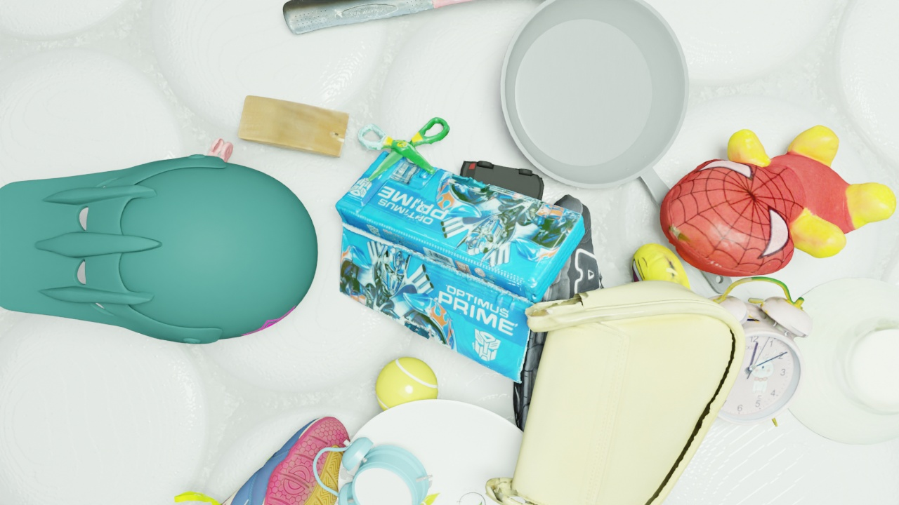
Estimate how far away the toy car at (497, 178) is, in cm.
69.0
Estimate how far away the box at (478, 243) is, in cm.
62.5
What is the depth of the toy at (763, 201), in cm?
62.3
